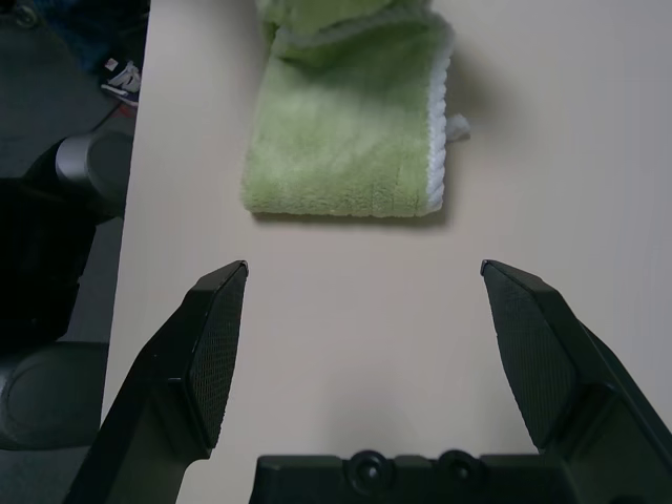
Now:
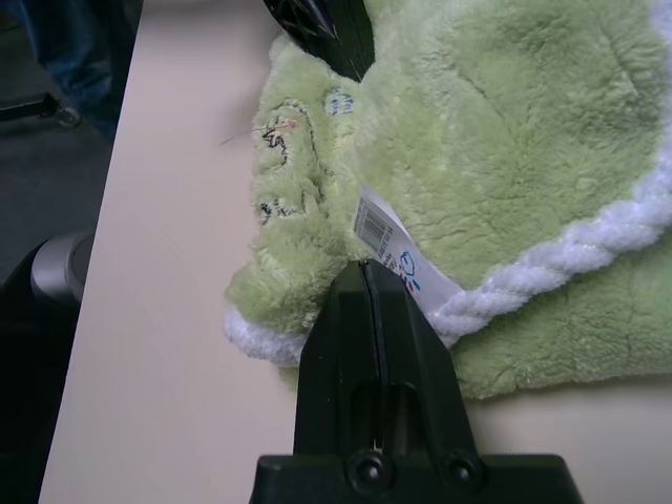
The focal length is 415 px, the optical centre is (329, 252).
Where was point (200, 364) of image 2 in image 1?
[207, 208]
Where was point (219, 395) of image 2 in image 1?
[218, 222]
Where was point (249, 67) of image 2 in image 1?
[242, 37]
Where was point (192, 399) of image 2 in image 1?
[202, 224]
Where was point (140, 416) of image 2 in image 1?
[172, 232]
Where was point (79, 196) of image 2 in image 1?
[41, 105]
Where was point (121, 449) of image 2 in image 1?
[162, 248]
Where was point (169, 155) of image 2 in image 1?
[188, 89]
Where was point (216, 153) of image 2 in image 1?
[219, 92]
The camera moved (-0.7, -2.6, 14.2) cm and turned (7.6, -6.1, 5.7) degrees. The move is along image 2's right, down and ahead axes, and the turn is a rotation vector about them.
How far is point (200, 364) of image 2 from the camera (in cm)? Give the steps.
Match in image 1: (207, 208)
Lens distortion: small
With the camera's turn undone = (207, 208) rotated by (-7.6, 6.1, -5.7) degrees = (253, 273)
Disparity in y = 273 - 364 = -91 px
Pixels from centre = 273 - 252 = 21 px
Depth = (focal length * move down - pixels from centre * move ahead) / disparity = (415 * (-2.6) - 21 * 14.2) / (-91) = (-1079 - 298.2) / (-91) = -1377.2 / (-91) = 15.1 cm
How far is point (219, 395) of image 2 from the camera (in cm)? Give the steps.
Match in image 1: (218, 222)
Lens distortion: small
With the camera's turn undone = (218, 222) rotated by (-7.6, 6.1, -5.7) degrees = (264, 286)
Disparity in y = 286 - 395 = -109 px
Pixels from centre = 286 - 252 = 34 px
Depth = (focal length * move down - pixels from centre * move ahead) / disparity = (415 * (-2.6) - 34 * 14.2) / (-109) = (-1079 - 482.8) / (-109) = -1561.8 / (-109) = 14.3 cm
